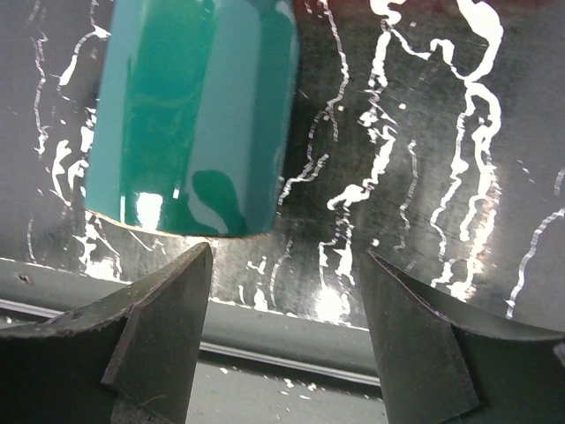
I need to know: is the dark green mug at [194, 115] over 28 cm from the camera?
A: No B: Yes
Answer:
A: No
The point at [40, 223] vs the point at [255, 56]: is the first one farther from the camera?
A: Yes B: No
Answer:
A: Yes
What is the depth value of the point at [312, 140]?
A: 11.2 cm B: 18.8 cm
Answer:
B: 18.8 cm
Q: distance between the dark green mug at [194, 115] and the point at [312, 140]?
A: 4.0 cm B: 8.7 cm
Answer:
B: 8.7 cm
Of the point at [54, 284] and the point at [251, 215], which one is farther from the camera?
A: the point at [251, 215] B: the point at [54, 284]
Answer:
B: the point at [54, 284]
